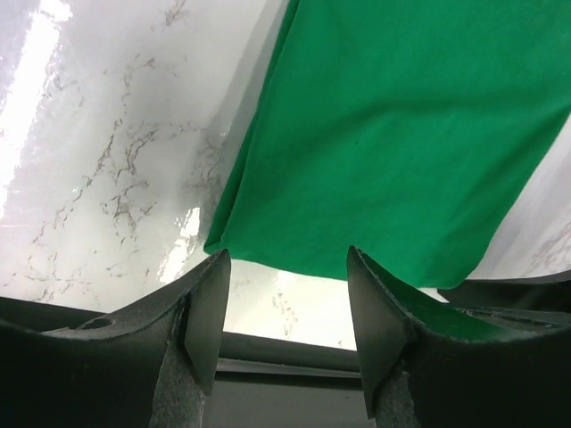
<question>How close are the fingertips to the green cloth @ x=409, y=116, distance-wise? Report lengths in mm. A rough figure will do.</question>
<answer>105mm.</answer>
